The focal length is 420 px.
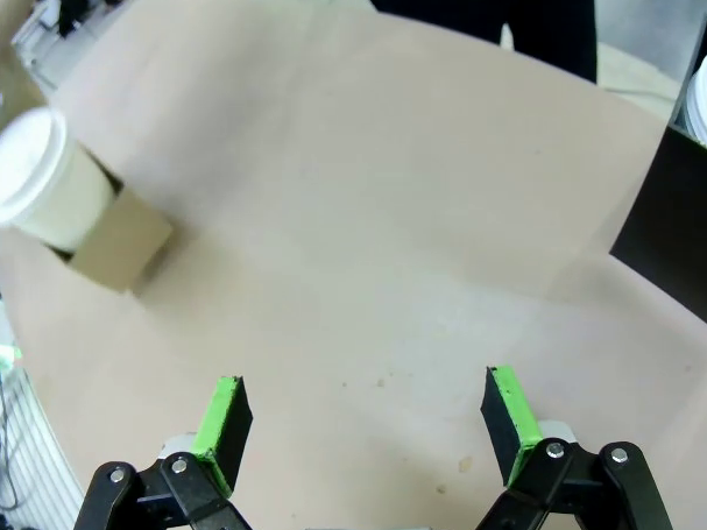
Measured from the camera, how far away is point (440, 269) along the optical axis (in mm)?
302

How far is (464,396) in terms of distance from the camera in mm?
266

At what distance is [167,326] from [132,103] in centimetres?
37.2

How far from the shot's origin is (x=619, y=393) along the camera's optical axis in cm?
23.2

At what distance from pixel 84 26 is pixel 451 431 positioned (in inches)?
179.23

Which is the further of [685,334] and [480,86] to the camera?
[480,86]

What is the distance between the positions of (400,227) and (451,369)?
0.115 meters

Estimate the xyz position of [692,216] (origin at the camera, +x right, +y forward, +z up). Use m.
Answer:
(0.172, 0.165, 0.026)

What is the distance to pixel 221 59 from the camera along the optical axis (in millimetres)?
491

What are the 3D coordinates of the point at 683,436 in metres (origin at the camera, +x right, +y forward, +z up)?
(0.220, 0.204, -0.112)

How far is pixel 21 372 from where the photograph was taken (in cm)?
62.5

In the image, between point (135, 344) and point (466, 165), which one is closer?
point (466, 165)

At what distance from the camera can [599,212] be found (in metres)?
0.277

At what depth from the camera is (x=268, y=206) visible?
0.373m

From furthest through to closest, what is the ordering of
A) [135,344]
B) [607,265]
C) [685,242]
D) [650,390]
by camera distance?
[135,344] > [607,265] > [650,390] > [685,242]

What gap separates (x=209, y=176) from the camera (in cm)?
41.3

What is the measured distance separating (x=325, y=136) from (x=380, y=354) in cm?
20.6

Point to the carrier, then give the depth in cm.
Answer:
(119,244), 33.5 cm
